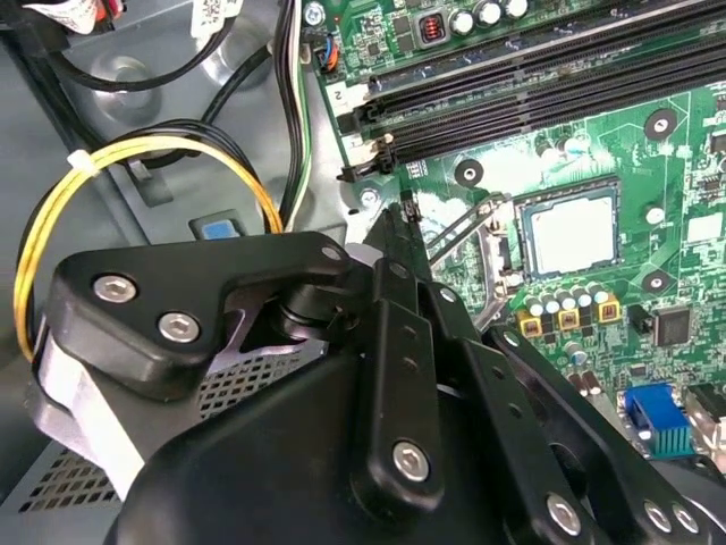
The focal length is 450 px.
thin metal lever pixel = 461,237
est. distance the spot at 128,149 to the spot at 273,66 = 7.8 centimeters
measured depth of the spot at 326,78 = 17.2 centimeters
